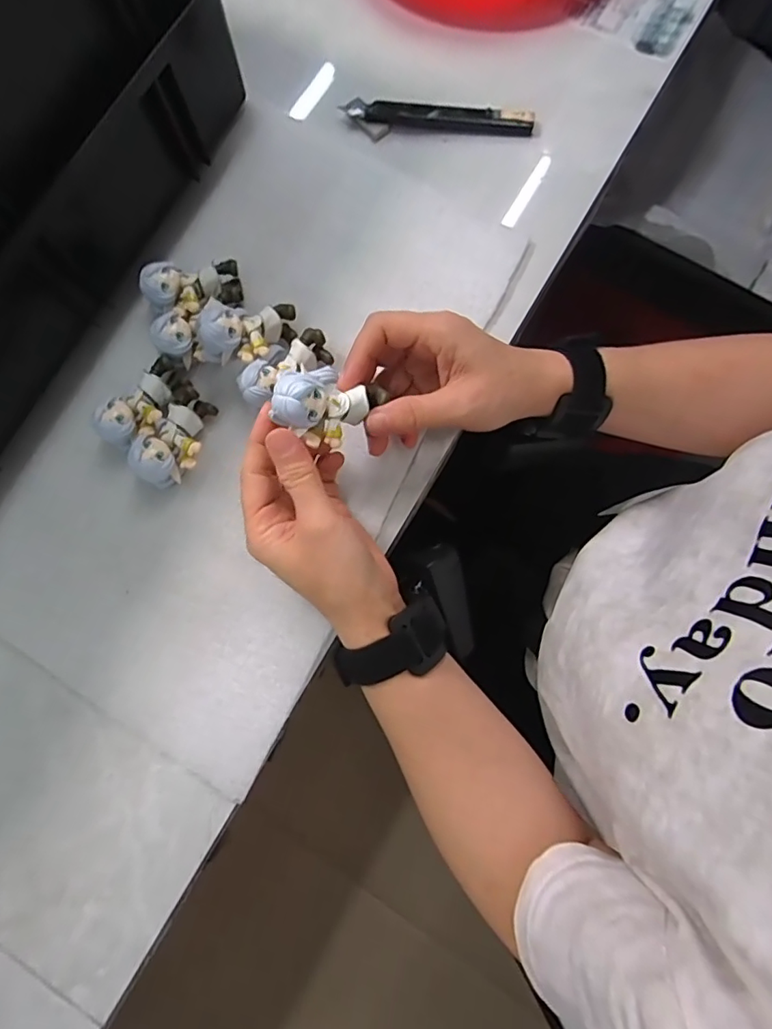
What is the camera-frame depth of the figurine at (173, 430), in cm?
32.4
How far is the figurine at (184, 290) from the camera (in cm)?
34.2
